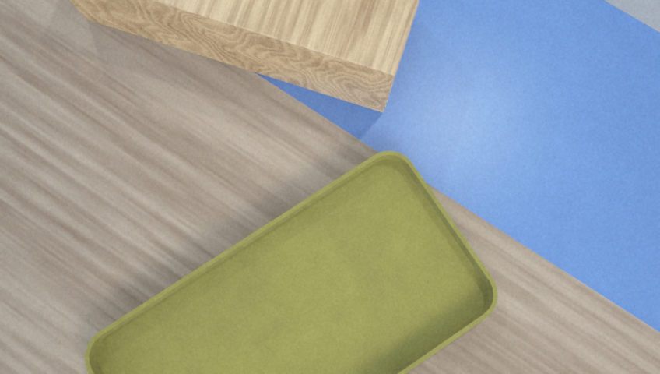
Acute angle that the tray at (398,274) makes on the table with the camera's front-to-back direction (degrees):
57
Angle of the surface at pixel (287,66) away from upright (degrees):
0
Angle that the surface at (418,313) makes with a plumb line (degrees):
90
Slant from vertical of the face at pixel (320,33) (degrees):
90
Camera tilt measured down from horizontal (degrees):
79
